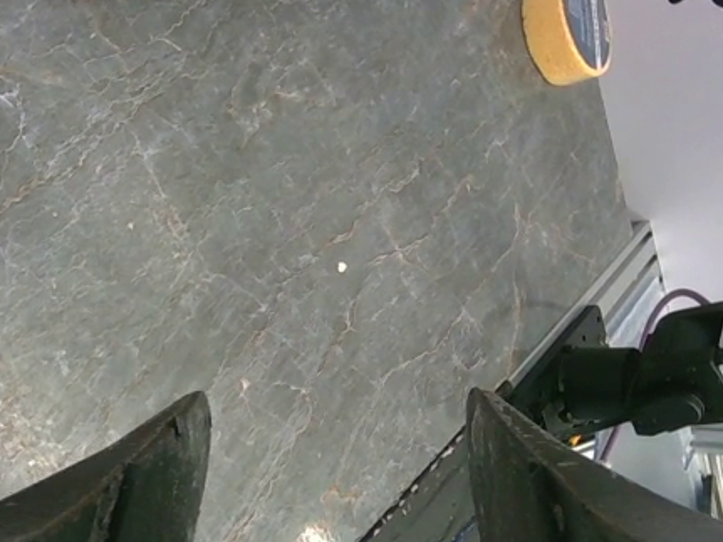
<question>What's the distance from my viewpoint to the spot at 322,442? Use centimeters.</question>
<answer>Depth: 36.7 cm.</answer>
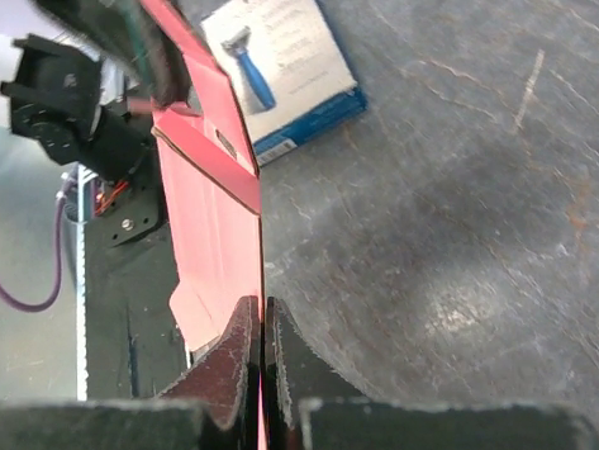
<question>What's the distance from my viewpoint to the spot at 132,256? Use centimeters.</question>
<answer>Depth: 47.4 cm.</answer>
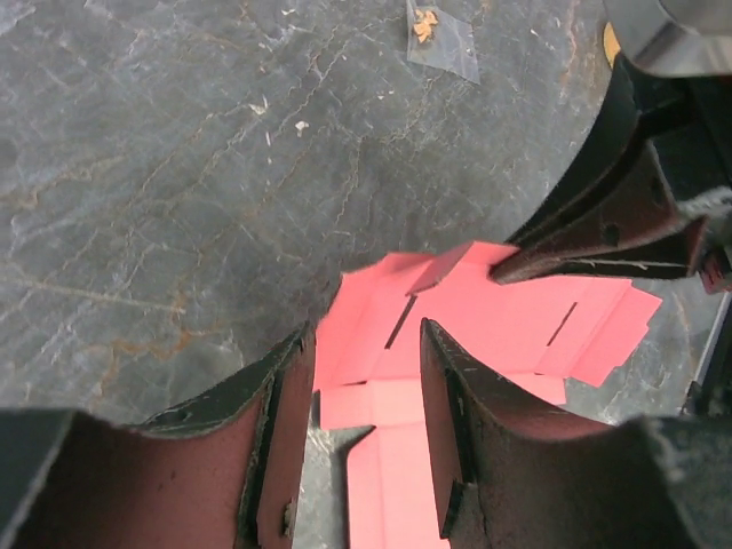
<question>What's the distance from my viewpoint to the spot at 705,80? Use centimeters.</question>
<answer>Depth: 10.4 cm.</answer>
